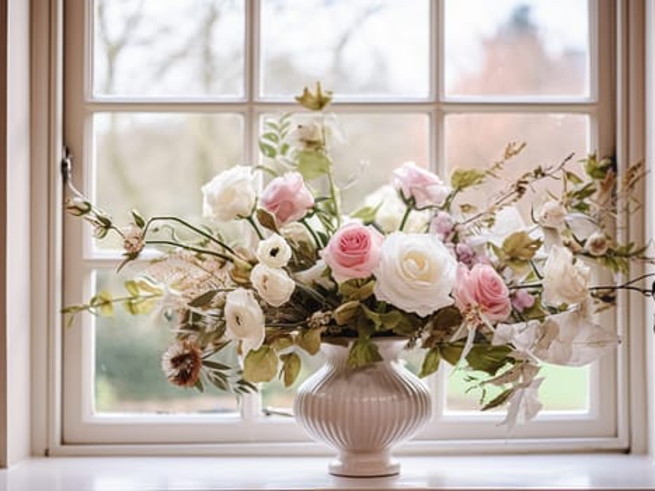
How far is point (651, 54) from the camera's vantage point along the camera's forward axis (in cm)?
179

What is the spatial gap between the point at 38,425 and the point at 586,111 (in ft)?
3.58

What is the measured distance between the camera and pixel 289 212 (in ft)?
5.15

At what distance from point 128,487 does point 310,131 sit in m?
0.60

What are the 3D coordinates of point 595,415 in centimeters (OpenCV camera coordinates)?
(47, 30, 190)

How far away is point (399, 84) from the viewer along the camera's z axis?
193 centimetres

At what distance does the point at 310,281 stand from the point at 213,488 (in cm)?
34

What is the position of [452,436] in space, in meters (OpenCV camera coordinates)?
(0.22, 0.33, 1.89)

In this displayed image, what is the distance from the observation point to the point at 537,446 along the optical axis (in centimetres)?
187

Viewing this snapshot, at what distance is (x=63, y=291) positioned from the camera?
1899 millimetres

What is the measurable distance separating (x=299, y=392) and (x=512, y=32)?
0.76 meters

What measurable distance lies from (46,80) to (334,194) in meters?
0.56

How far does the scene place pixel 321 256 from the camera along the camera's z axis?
155 cm

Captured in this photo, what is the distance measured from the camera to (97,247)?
75.6 inches

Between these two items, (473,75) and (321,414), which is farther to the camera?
(473,75)

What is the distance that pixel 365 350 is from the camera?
1.55 metres

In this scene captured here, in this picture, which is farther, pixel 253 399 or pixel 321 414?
pixel 253 399

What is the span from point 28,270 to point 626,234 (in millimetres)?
1012

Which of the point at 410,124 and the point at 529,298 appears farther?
the point at 410,124

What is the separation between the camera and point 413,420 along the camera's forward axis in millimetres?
1612

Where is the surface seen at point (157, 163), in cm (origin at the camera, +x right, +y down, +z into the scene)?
(-30, -14, 192)
